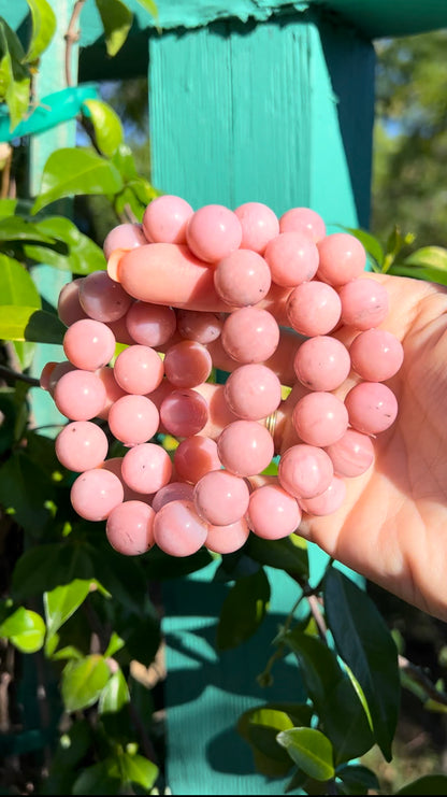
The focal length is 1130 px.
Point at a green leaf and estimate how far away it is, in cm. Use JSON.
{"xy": [364, 651], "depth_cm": 39.3}
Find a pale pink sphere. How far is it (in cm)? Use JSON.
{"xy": [321, 363], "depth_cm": 32.5}
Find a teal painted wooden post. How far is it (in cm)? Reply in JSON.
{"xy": [235, 158], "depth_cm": 45.8}
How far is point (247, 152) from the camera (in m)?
0.455
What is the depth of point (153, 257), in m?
0.317
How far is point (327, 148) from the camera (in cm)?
45.4
